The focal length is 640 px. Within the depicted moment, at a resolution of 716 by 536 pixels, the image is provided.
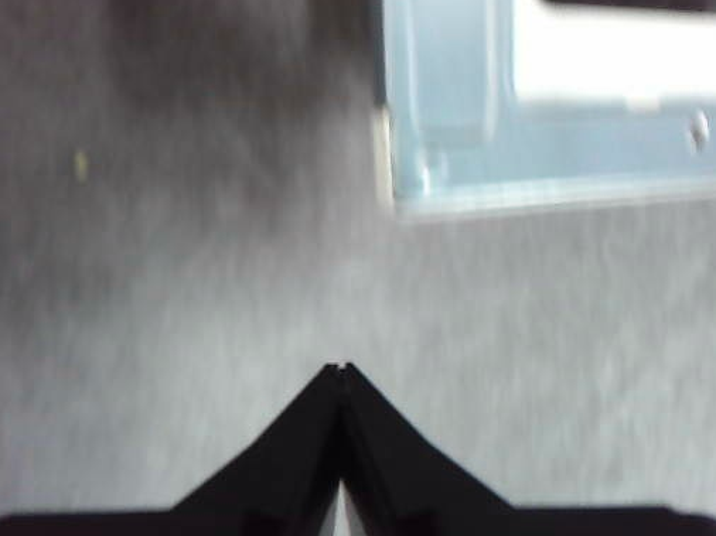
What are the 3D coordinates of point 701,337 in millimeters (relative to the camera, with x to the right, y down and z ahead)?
(132, 27, 253)

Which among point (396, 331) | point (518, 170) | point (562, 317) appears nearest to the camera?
point (518, 170)

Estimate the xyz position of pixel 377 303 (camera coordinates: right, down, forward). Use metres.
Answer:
(0.006, 0.010, 0.191)

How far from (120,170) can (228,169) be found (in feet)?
0.087

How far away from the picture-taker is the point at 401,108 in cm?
12.7

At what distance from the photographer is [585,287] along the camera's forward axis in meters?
0.224

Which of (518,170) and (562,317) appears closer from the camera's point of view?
(518,170)

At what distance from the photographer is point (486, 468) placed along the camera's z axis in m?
0.219

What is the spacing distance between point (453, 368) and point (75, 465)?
0.368ft

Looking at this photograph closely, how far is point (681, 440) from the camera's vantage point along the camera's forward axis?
0.258 m

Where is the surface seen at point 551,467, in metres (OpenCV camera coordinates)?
(0.068, 0.070, 0.231)

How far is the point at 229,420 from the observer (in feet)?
0.582

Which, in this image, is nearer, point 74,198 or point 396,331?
point 74,198

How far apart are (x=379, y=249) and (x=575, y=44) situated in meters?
0.075

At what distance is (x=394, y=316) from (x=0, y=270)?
10.5 cm

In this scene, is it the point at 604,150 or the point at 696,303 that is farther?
the point at 696,303

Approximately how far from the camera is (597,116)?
0.149 meters

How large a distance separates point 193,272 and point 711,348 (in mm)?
204

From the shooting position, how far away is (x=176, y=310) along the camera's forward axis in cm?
16.6

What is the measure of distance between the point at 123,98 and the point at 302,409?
0.091 meters

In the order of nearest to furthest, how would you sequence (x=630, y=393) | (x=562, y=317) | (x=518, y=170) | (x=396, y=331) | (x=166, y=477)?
(x=518, y=170) → (x=166, y=477) → (x=396, y=331) → (x=562, y=317) → (x=630, y=393)

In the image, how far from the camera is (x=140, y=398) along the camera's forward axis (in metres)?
0.166

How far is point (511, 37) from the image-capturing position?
13.7 centimetres
